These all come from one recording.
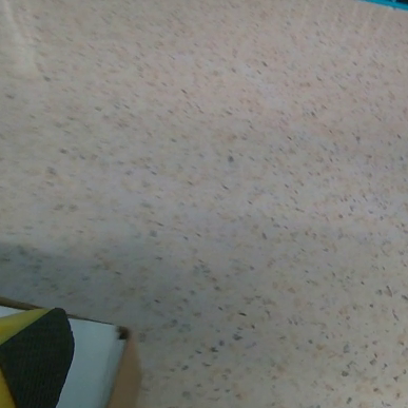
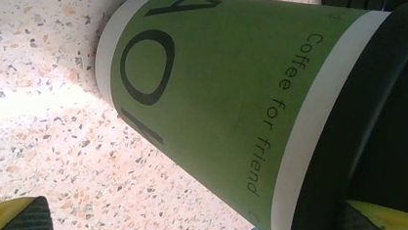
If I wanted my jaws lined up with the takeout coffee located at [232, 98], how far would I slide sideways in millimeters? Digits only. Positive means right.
12
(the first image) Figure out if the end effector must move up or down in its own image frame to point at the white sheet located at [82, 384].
down
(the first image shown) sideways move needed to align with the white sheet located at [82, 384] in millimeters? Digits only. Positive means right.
-53
